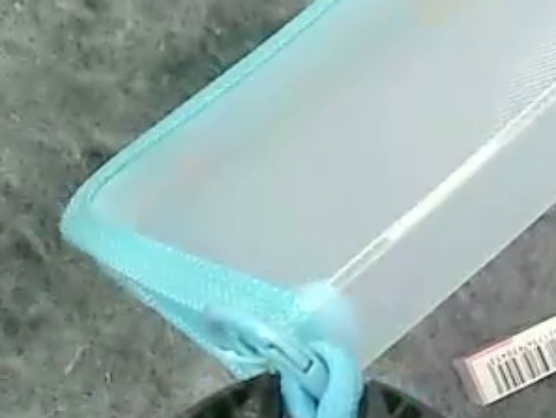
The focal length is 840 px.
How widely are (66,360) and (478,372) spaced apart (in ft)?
0.40

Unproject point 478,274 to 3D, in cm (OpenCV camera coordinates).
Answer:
(6.6, 2.1, 27.2)

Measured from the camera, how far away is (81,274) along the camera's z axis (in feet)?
0.85

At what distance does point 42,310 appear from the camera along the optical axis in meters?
0.26

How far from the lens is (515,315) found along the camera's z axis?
0.890ft

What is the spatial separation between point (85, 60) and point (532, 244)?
0.503 feet

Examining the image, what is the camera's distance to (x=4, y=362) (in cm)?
25.2

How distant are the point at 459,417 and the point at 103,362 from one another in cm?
11.2

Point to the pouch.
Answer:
(508, 100)

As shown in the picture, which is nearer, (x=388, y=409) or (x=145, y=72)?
(x=388, y=409)

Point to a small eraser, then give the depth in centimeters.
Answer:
(549, 347), 25.5 centimeters

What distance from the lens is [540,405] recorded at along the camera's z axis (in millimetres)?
268

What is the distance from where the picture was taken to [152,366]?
0.26m

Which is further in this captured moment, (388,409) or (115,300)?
(115,300)

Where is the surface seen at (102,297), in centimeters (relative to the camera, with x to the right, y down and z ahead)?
(-5.2, 2.6, 25.8)

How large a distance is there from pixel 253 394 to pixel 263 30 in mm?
168

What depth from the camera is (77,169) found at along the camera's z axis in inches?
10.36

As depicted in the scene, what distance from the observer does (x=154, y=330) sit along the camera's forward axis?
25.8cm
